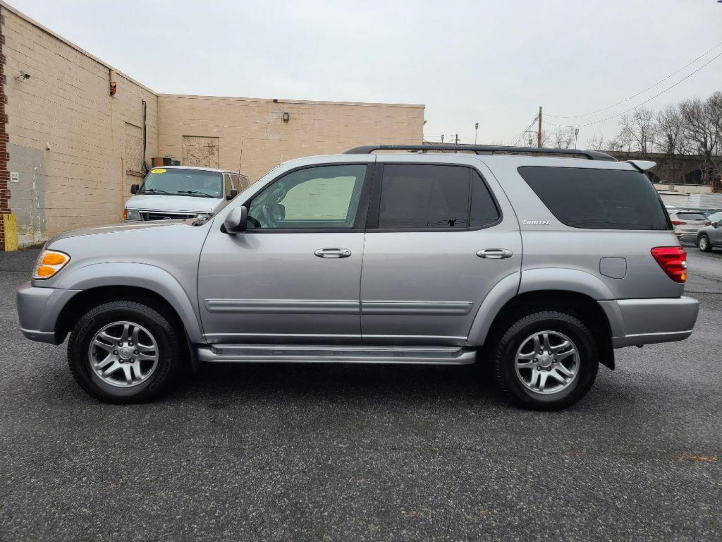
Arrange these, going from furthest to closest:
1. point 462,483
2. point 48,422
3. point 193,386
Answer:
point 193,386, point 48,422, point 462,483

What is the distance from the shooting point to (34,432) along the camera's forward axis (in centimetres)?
352

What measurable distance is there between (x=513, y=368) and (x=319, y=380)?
1.64 metres

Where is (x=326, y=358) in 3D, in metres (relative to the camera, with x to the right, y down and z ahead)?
(-0.25, 0.62, 3.98)

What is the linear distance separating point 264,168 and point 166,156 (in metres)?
3.65

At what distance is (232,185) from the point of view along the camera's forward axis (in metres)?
11.9

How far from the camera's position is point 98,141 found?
17.0 m

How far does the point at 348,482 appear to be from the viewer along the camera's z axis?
2984 mm

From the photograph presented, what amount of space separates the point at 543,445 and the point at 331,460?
4.43 feet

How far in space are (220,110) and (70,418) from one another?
19.2 metres

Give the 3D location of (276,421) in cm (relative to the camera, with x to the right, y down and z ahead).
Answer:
(-58, 102, 379)

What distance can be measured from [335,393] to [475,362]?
1.13 meters

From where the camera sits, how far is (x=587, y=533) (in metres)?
2.56

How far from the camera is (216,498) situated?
279 cm

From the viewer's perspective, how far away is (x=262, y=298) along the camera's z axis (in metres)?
3.94

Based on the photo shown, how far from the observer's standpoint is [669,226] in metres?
4.06

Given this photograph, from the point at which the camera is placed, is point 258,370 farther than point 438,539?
Yes

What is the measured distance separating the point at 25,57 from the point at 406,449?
1452 cm

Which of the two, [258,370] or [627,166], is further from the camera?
[258,370]

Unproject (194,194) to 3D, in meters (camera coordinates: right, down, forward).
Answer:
(-3.26, -1.50, 10.88)

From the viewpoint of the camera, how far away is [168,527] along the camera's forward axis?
2.54m

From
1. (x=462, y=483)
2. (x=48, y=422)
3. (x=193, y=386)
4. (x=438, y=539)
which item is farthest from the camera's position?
(x=193, y=386)

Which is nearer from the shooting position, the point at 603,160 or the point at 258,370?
the point at 603,160
